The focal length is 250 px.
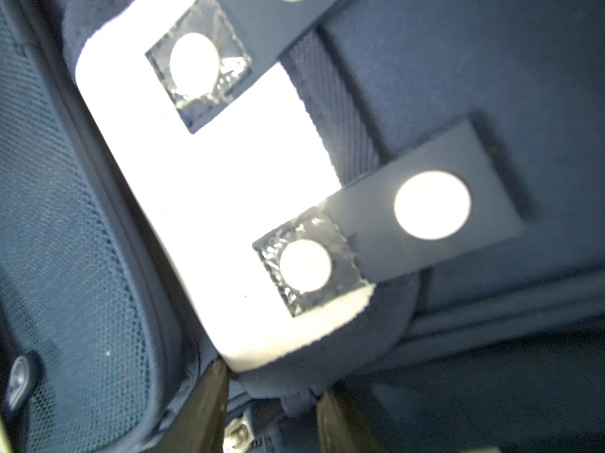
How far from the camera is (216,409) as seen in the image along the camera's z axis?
0.072 m

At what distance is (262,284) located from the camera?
0.078 m

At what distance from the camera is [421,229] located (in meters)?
0.066

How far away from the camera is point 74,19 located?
0.241 feet

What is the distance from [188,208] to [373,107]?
60 millimetres

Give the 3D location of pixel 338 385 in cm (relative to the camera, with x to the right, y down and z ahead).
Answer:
(1.0, 4.5, 7.9)

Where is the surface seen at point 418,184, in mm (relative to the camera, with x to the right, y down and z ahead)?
(27, -9, 64)

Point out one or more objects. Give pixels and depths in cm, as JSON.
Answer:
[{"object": "metal zip slider", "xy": [239, 433], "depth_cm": 8.6}]

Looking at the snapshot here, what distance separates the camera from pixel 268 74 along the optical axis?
0.070 metres

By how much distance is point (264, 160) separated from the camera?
0.241 ft

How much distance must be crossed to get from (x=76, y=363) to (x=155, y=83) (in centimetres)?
10.1

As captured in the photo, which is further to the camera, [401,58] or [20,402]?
[20,402]

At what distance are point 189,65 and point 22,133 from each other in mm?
75

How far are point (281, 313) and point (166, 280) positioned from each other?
41 mm

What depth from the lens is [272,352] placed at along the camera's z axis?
0.080 m

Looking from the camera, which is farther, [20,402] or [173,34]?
[20,402]

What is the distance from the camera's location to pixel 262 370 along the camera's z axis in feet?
0.268
